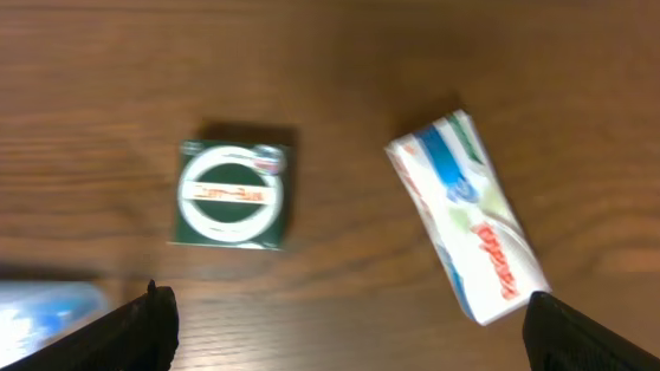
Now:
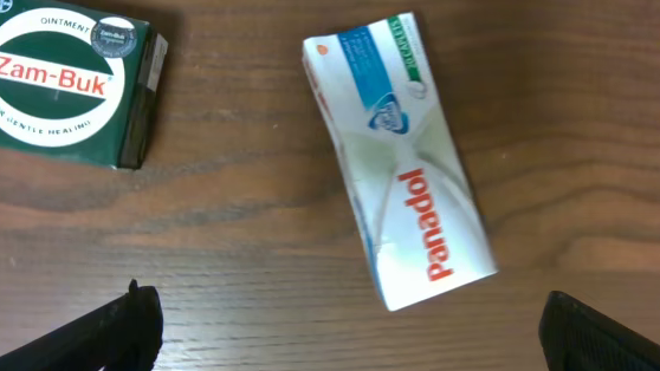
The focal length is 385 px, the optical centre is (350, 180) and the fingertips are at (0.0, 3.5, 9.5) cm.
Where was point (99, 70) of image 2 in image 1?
[260, 185]
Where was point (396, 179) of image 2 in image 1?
[471, 232]
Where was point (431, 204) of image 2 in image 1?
[496, 246]
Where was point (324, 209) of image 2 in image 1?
[415, 255]
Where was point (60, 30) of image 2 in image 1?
[231, 161]
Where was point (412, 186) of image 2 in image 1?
[482, 234]
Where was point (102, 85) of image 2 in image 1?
[263, 195]
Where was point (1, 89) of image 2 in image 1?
[199, 206]
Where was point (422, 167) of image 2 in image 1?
[488, 221]
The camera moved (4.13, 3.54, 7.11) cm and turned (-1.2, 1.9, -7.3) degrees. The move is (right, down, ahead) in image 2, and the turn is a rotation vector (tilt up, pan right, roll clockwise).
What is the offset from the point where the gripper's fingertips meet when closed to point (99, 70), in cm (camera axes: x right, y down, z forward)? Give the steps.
Same point in image 1: (260, 185)
Lens distortion: small
Corrected for the turn = (260, 185) rotated by (1.2, -1.9, 7.3) degrees = (247, 165)
Disparity in x = 247 - 99 = 148 px
Pixels from centre = 247 - 350 = -103 px
Depth = (focal length * move right - pixels from centre * move ahead) / disparity = (385 * 4.13 - (-103) * 7.11) / 148 = (1590.05 - (-732.33)) / 148 = 2322.38 / 148 = 15.7 cm
Right of the camera = (x - centre x) * depth / focal length = (99 - 350) * 15.7 / 385 = -10.2 cm
Down from the camera = (y - centre y) * depth / focal length = (70 - 180) * 15.7 / 385 = -4.5 cm
Offset = (right, down, depth) - fingertips = (-10.2, -4.5, 15.7) - (0.0, 3.5, 9.5) = (-10.2, -8.0, 6.2) cm
Is that point where the fingertips would close? no
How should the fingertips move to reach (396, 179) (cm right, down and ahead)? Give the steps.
Same point in image 1: (471, 232)
Lens distortion: small
Corrected for the turn = (471, 232) rotated by (1.2, -1.9, 7.3) degrees = (450, 237)
Disparity in y = 237 - 179 = 58 px
Pixels from centre = 237 - 180 = 57 px
Depth = (focal length * move down - pixels from centre * move ahead) / disparity = (385 * 3.54 - 57 * 7.11) / 58 = (1362.9 - 405.27) / 58 = 957.63 / 58 = 16.5 cm
Right of the camera = (x - centre x) * depth / focal length = (396 - 350) * 16.5 / 385 = 2.0 cm
Down from the camera = (y - centre y) * depth / focal length = (179 - 180) * 16.5 / 385 = 0.0 cm
Offset = (right, down, depth) - fingertips = (2.0, 0.0, 16.5) - (0.0, 3.5, 9.5) = (2.0, -3.5, 7.0) cm
Is that point where the fingertips would close? no
